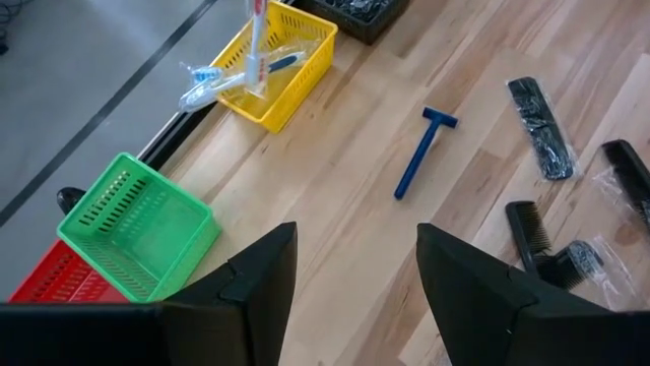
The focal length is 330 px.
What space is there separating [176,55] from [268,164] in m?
1.63

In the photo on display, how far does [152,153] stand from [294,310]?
272 millimetres

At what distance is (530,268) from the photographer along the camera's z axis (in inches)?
11.98

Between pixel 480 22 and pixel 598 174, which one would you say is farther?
pixel 480 22

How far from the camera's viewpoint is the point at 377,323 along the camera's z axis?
0.32m

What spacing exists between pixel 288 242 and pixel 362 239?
0.27 m

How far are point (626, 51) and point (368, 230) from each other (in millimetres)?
356

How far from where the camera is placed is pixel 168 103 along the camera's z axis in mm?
1603

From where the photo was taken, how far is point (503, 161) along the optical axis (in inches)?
13.80

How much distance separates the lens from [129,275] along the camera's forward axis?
349mm

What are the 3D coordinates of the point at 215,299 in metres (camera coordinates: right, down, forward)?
(-0.021, 0.021, 0.060)

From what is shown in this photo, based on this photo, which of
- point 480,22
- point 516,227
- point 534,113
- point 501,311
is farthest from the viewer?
point 480,22

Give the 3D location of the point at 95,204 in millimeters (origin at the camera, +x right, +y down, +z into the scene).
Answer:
(-267, 22, 377)

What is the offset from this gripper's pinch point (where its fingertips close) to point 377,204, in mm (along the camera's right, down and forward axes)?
(45, 2, 250)

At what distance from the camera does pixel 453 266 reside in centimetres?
7.9

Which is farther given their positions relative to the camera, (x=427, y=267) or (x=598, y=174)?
(x=598, y=174)

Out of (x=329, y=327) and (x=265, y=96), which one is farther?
(x=265, y=96)

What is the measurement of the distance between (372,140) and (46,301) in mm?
413

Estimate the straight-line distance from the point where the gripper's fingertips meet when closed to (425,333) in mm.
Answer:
245

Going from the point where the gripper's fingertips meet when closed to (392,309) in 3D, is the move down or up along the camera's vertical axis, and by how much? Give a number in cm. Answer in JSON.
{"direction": "down", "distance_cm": 10.1}

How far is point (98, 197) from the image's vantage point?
14.82 inches

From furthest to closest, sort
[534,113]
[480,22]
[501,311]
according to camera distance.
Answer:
[480,22] > [534,113] > [501,311]

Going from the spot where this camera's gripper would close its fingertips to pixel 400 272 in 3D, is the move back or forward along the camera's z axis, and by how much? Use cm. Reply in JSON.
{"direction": "forward", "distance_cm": 22.1}

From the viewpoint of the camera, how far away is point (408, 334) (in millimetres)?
309

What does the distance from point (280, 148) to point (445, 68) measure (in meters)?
0.23

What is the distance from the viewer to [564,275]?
299 millimetres

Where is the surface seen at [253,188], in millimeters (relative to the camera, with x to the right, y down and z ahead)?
(-88, 3, 395)
